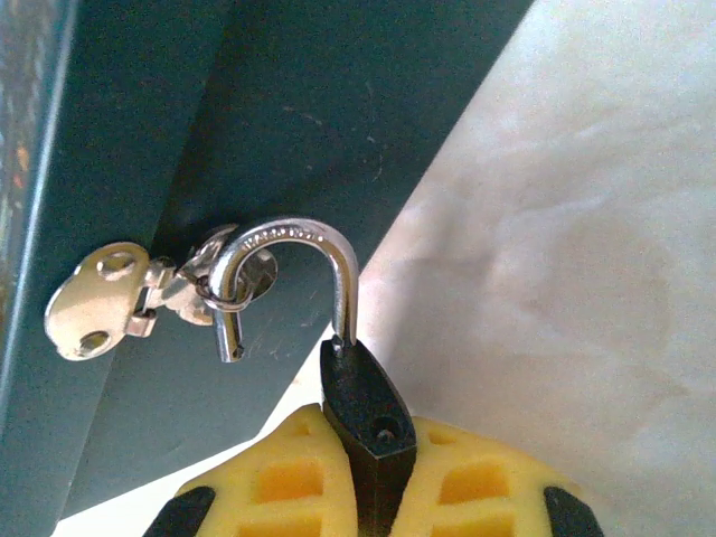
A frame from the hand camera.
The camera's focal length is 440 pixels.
the padlock at (364, 408) distance from the spot at pixel (387, 150) (centimetres): 4.8
the padlock at (364, 408) camera range (centimetres): 8.0
camera range to the spot at pixel (600, 490) (centimetres): 8.0
